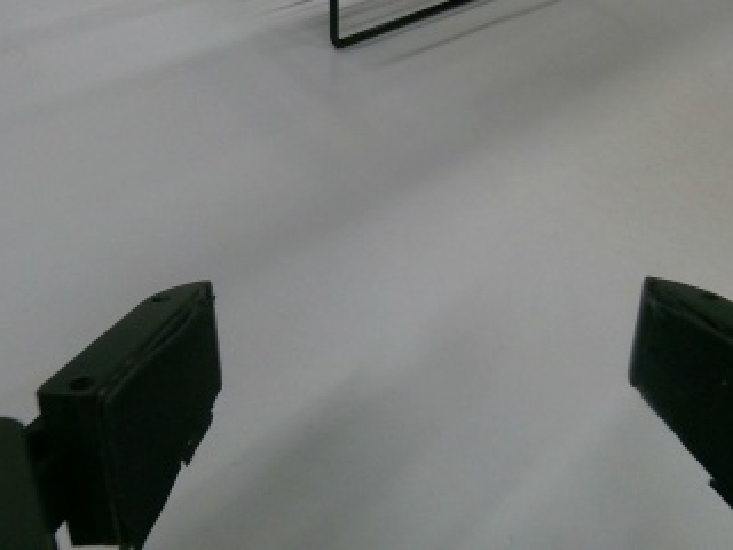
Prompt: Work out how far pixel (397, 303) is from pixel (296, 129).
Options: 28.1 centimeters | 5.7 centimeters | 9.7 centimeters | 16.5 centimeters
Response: 9.7 centimeters

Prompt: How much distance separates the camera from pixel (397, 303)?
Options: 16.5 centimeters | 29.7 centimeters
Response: 16.5 centimeters

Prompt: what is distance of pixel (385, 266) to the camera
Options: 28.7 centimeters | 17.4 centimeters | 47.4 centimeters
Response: 17.4 centimeters

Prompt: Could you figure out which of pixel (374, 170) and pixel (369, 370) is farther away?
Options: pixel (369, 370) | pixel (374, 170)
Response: pixel (374, 170)

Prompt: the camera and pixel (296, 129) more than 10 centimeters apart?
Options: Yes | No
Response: Yes

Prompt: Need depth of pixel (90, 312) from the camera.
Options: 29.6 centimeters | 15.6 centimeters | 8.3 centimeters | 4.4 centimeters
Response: 15.6 centimeters

